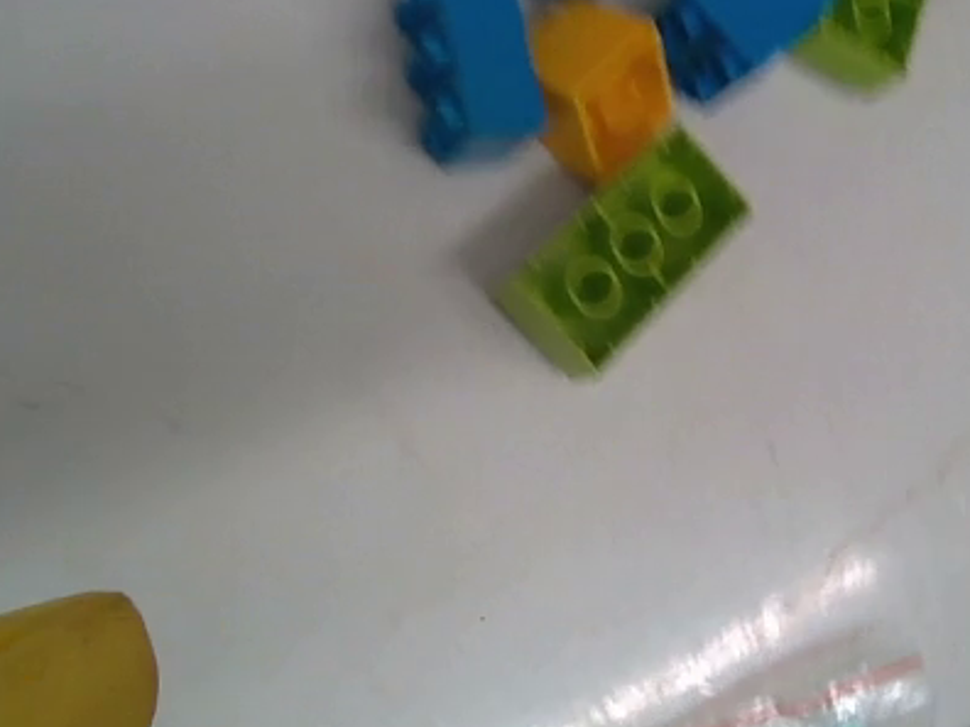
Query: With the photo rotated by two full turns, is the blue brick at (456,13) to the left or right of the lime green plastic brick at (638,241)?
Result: left
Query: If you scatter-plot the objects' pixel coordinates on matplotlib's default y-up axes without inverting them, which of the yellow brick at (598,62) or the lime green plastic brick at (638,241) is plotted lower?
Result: the yellow brick
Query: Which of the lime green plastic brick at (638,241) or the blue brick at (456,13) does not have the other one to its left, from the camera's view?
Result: the blue brick
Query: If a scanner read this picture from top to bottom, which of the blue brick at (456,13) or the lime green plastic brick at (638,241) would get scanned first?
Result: the blue brick
